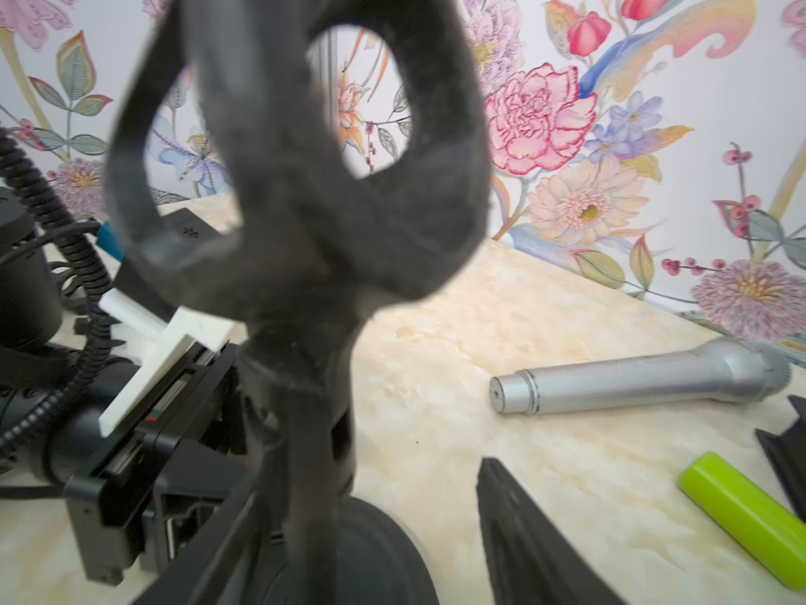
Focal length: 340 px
Q1. Suppose I rotate this shot 90° counterclockwise to make it portrait. Will the black disc @ <383, 572> sit higher or lower in the frame than the silver microphone @ <728, 370>?
A1. lower

Q2. Where, right or left, would the silver microphone @ <728, 370> be in a top-bottom flipped copy of the picture?
A2. right

Q3. Using a camera frame where z increases straight out from the lens, is the z value of the silver microphone @ <728, 370> smaller than that of the black disc @ <383, 572>?
A3. no

Q4. Would an on-camera flash light the black disc @ <383, 572> less strongly than the silver microphone @ <728, 370>?
A4. no

